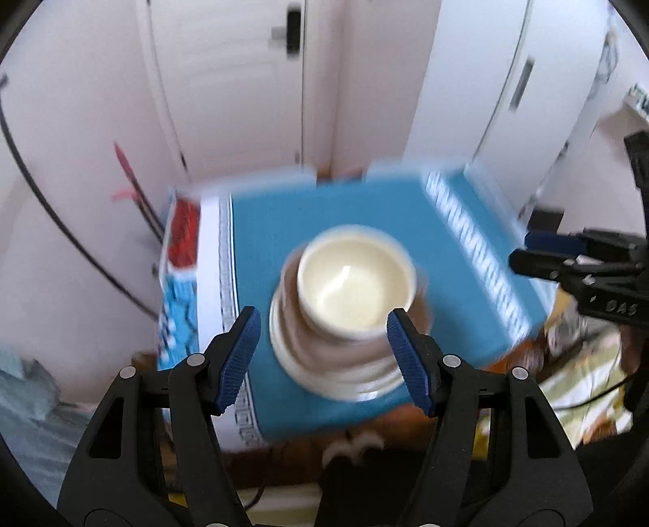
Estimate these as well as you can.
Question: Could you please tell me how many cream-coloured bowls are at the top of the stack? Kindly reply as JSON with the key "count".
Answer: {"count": 1}

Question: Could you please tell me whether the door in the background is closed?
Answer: Yes, the door in the background is closed.

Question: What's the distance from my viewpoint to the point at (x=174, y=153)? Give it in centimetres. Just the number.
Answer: 108.2

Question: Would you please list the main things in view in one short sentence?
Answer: I can see a stack of dishes on a covered table, a white door, white cabinet doors, and black gripper parts with blue pads.

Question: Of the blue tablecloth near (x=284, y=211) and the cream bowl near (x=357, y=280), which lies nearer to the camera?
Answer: cream bowl

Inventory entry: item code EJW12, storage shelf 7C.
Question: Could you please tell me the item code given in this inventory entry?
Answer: EJW12

